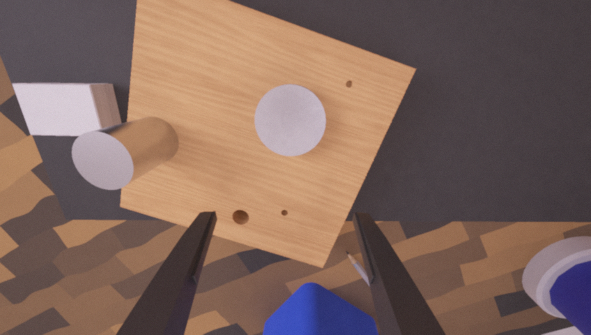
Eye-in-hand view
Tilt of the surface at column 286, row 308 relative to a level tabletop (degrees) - 90°
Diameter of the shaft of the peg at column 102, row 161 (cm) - 4 centimetres
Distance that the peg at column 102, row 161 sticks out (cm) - 5 centimetres
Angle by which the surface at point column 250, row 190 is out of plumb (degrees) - 90°
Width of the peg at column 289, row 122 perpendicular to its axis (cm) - 5 centimetres
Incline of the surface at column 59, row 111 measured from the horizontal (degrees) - 0°
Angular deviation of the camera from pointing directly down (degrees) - 20°
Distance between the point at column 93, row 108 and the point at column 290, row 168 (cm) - 17 centimetres
